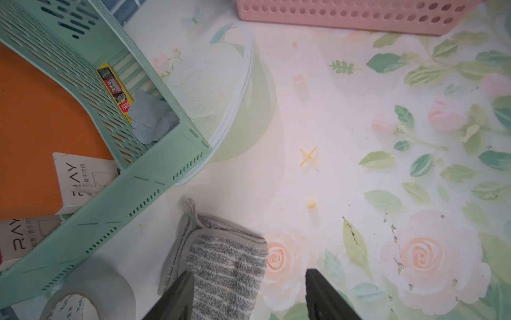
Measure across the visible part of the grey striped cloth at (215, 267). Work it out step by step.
True size ≈ 13.1 cm
Endpoints: (169, 251), (260, 283)
Size in the image = sqrt((260 - 169)^2 + (283 - 251)^2) = 96 px
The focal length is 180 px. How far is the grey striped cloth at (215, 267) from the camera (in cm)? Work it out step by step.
Depth = focal length * true size / size in the image = 180 * 13.1 / 96 = 24.6 cm
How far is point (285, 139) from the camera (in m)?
0.258
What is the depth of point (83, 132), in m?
0.220
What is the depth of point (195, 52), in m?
0.303
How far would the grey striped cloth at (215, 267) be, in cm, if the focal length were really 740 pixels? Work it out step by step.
Depth = focal length * true size / size in the image = 740 * 13.1 / 96 = 101.0 cm
